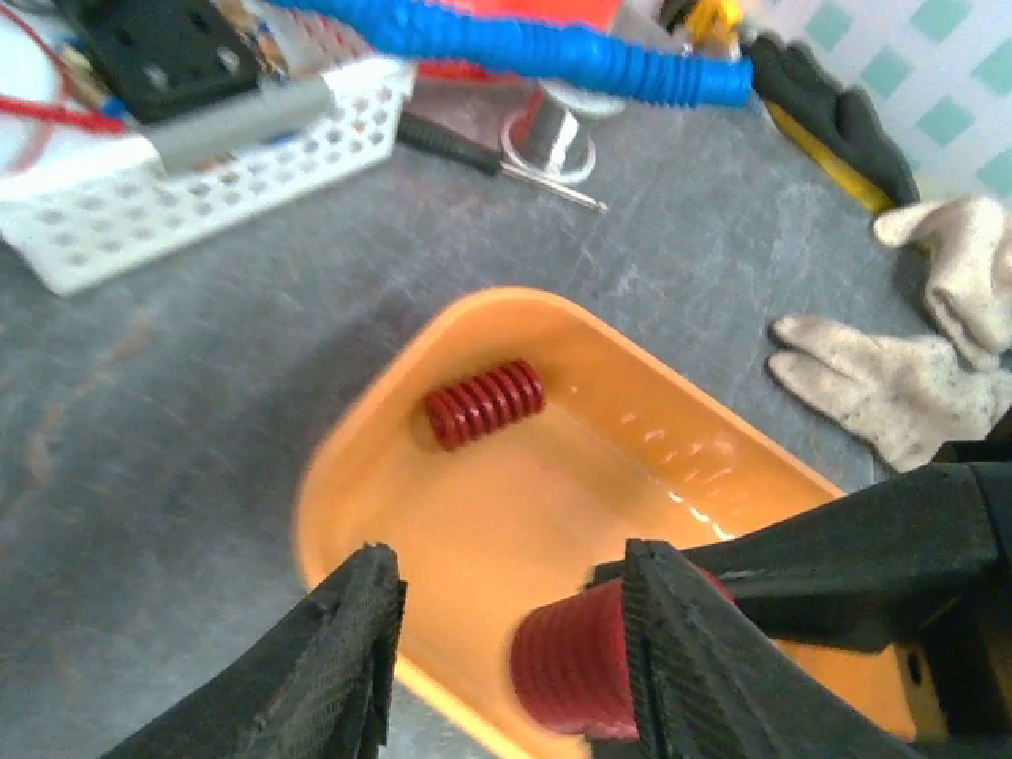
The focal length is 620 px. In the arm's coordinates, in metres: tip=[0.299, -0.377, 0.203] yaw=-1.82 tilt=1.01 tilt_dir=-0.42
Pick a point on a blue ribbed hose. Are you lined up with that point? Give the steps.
Blue ribbed hose: pixel (522, 38)
Spot straight below the gripper: (428, 680)
Gap right in the picture ~ 0.019 m
Gap up in the picture ~ 0.278 m
Picture right, in the arm's axes = (cos(yaw), sin(yaw)) = (cos(-1.82), sin(-1.82)) = (-0.247, -0.969)
Picture up, in the arm's axes = (-sin(yaw), cos(yaw)) = (0.969, -0.247)
Move = gap right * picture right + gap up * picture up = 0.019 * (-0.247, -0.969) + 0.278 * (0.969, -0.247) = (0.265, -0.087) m
Goal = tip + move = (0.299, -0.377) + (0.265, -0.087) = (0.564, -0.464) m
Distance to move = sqrt(0.265**2 + (-0.087)**2) = 0.279 m
Lined up (within 0.02 m)? 0.279 >= 0.02, so no
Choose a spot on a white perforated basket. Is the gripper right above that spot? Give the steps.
White perforated basket: pixel (223, 190)
Spot straight below the gripper: (428, 680)
Gap right in the picture ~ -0.114 m
Gap up in the picture ~ 0.217 m
Picture right, in the arm's axes = (cos(yaw), sin(yaw)) = (cos(-1.82), sin(-1.82)) = (-0.247, -0.969)
Picture up, in the arm's axes = (-sin(yaw), cos(yaw)) = (0.969, -0.247)
Move = gap right * picture right + gap up * picture up = -0.114 * (-0.247, -0.969) + 0.217 * (0.969, -0.247) = (0.238, 0.057) m
Goal = tip + move = (0.299, -0.377) + (0.238, 0.057) = (0.537, -0.320) m
Distance to move = sqrt(0.238**2 + 0.057**2) = 0.245 m
Lined up (within 0.02 m)? 0.245 >= 0.02, so no
